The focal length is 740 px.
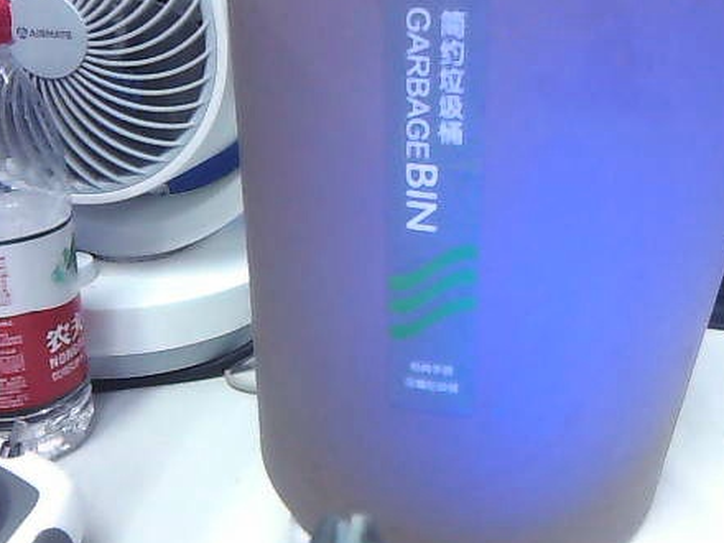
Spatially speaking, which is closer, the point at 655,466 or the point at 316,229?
the point at 316,229

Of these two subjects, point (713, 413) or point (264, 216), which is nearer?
point (264, 216)

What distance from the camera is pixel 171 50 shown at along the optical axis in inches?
15.67

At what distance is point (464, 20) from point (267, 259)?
97mm

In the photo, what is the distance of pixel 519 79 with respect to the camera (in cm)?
17.0

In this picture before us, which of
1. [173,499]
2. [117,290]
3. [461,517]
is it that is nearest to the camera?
[461,517]

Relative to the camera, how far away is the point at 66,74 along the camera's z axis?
1.349 feet

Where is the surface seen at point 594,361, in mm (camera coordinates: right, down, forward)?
(67, 26, 213)

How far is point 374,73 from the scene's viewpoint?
0.179 meters

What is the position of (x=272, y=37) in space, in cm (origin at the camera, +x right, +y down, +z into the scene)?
(-2.3, -6.0, 19.0)

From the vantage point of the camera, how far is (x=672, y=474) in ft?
1.005

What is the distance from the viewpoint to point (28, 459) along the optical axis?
316mm

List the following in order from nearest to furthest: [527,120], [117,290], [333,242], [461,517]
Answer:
[527,120] → [333,242] → [461,517] → [117,290]

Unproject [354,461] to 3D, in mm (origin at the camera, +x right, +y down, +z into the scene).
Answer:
(-2, 60, 242)

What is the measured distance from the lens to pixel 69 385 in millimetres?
362

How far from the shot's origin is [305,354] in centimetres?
23.2

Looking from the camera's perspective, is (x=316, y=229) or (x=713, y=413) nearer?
(x=316, y=229)

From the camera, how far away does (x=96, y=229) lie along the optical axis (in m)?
0.439

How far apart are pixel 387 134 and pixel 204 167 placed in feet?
0.949

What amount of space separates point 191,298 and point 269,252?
0.198 meters

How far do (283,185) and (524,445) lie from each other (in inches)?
4.13

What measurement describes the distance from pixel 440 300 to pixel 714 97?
0.285 ft

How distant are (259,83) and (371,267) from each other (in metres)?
0.058
